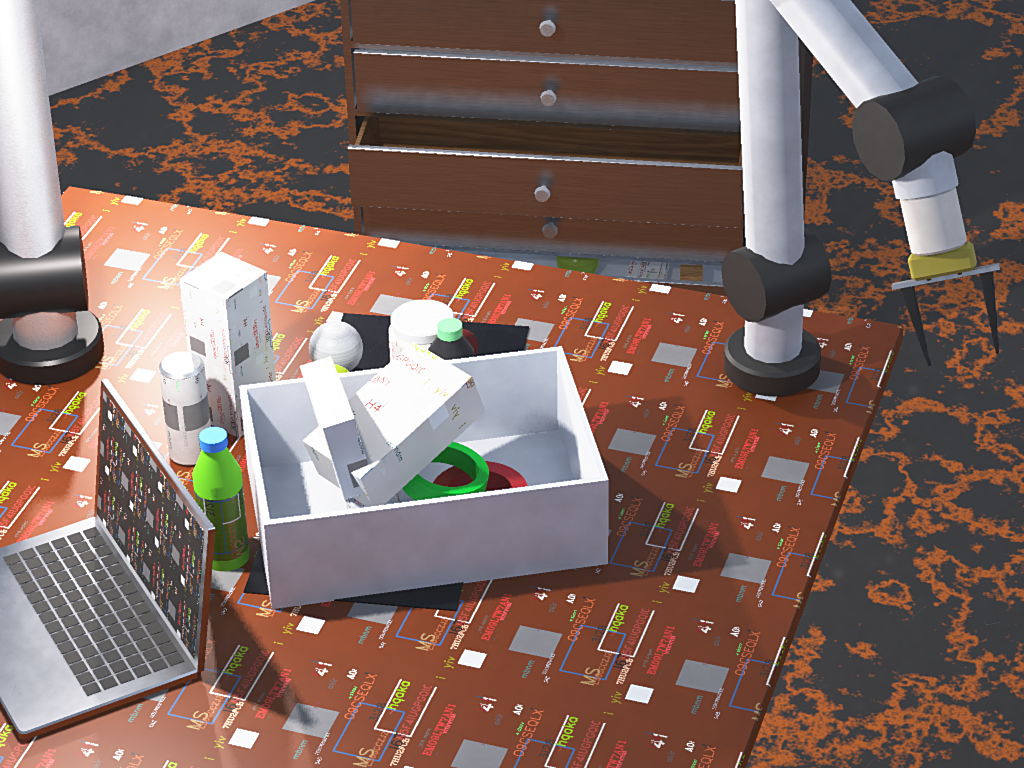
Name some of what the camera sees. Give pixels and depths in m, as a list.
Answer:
- can (184, 405): 3.094 m

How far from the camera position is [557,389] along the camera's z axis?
3.15 metres

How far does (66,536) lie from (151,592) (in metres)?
0.16

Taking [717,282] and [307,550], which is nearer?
[307,550]

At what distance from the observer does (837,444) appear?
3.16 meters

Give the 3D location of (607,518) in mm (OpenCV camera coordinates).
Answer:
(106, 149, 2952)

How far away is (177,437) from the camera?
3.12 meters

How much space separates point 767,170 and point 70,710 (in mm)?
1010

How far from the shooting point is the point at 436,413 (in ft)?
9.70

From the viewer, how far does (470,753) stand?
274.9 cm

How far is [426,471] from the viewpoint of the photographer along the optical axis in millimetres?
3129

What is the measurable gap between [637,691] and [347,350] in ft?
2.16

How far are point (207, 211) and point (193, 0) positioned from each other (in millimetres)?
2291

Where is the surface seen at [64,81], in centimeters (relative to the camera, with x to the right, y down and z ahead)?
(-95.7, -64.7, 568.9)

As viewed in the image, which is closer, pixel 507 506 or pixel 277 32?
pixel 507 506

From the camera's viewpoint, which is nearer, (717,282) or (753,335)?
(753,335)

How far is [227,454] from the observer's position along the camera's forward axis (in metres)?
2.92

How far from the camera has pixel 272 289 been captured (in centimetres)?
345.1
